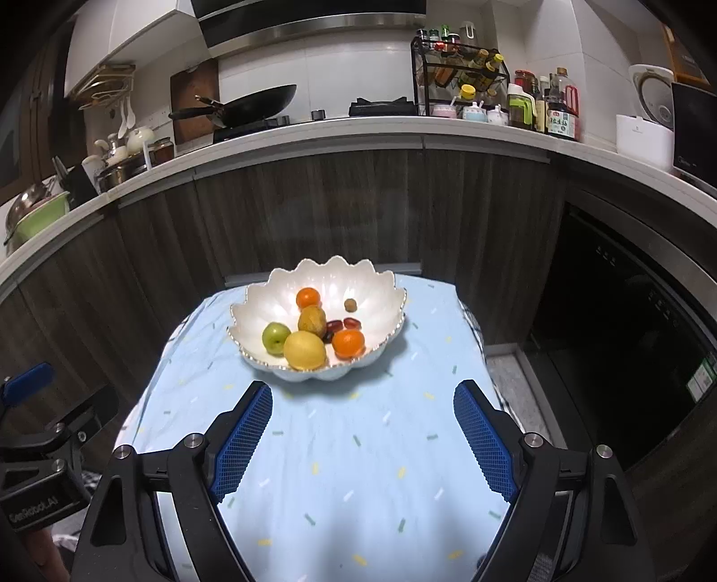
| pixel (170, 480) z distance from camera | 5cm. |
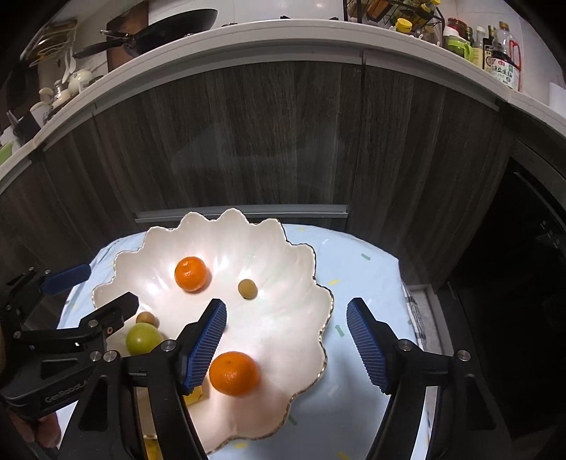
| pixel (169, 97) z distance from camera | 30cm. |
